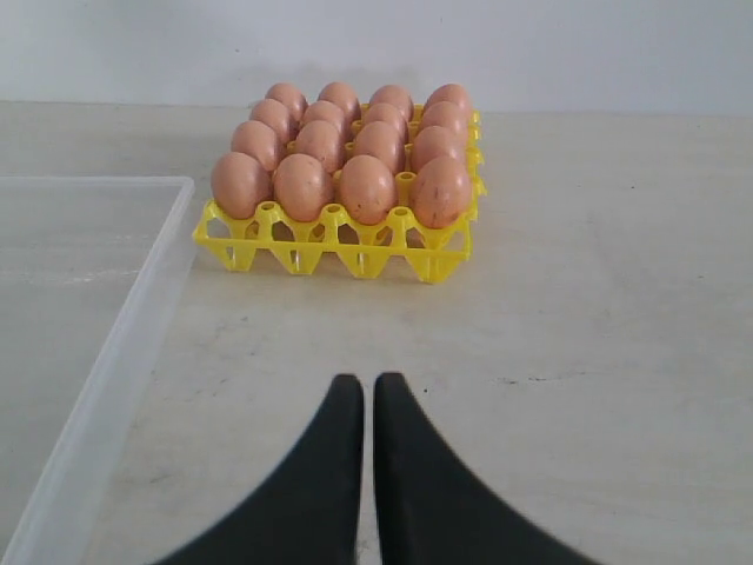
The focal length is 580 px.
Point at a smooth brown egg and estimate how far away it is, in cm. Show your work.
Position in the image: (367, 181)
Edges: (368, 155), (368, 224)
Apparent size = 224 - 155 = 69 px
Physical size: about 5.0 cm
Distance = focal length * physical size / apparent size = 580 * 5.0 / 69 = 42.0 cm
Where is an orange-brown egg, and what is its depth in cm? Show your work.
Position in the image: (380, 141)
Edges: (359, 133), (403, 155)
Apparent size = sqrt((403 - 359)^2 + (155 - 133)^2) = 49 px
Physical size: about 3.9 cm
Distance = focal length * physical size / apparent size = 580 * 3.9 / 49 = 46.2 cm
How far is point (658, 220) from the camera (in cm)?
47.8
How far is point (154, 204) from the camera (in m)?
0.503
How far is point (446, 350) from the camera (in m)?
0.372
